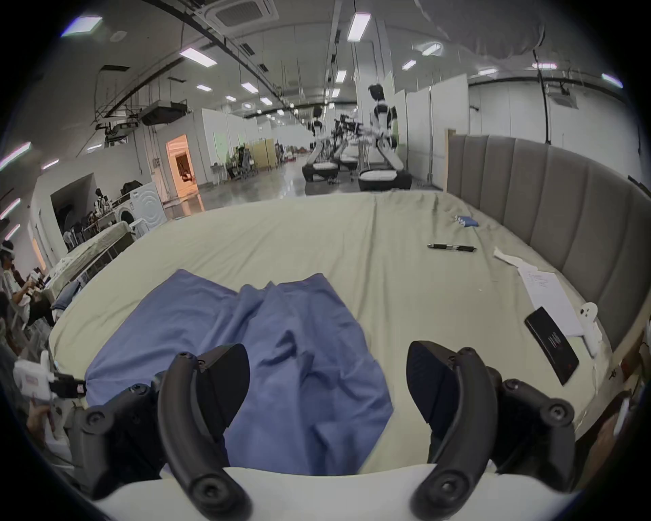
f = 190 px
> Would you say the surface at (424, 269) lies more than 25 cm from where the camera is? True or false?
true
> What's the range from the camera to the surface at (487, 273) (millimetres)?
346 mm
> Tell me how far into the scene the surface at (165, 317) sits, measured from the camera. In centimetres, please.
32.0 cm
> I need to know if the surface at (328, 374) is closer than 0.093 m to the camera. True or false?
false
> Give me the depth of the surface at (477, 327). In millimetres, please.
246 mm
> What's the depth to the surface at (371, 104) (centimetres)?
434.3 cm
